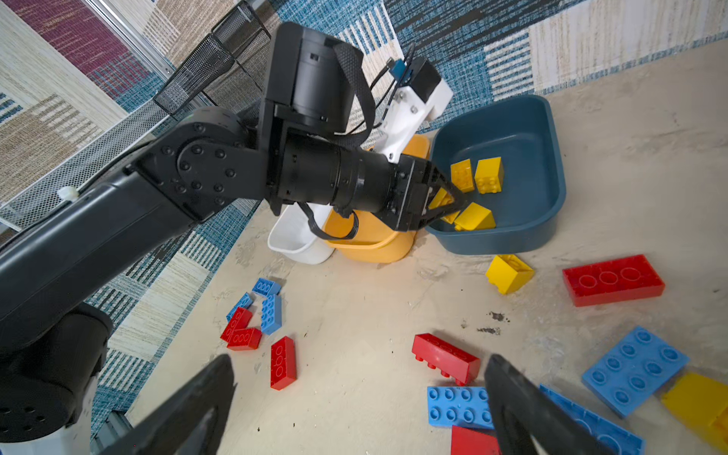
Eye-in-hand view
If a sheet were pulled sideways across the picture so it covered the blue brick at 643,361 before the yellow lego at 509,273, which side would it come from, left or right?
(A) left
(B) right
B
Moving a pointer rightward across the image, is the yellow brick at 489,171 reached after the blue brick at 643,361?
(A) yes
(B) no
B
